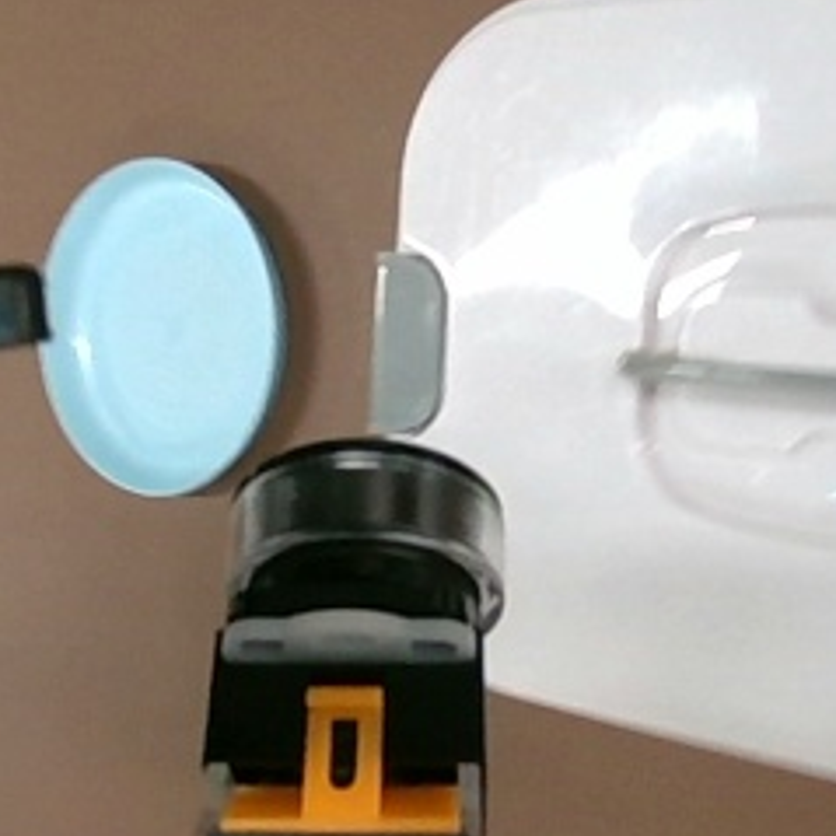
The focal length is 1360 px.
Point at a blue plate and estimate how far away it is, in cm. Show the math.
Pixel: (166, 306)
Edges: (160, 159), (160, 494)
Size in pixels = 494 - 159 = 335 px
Real size: about 18.2 cm
Distance = focal length * real size / size in pixels = 1360 * 18.2 / 335 = 73.9 cm
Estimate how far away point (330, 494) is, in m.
0.160
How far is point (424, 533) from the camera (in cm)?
15.8
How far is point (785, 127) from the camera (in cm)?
39.6
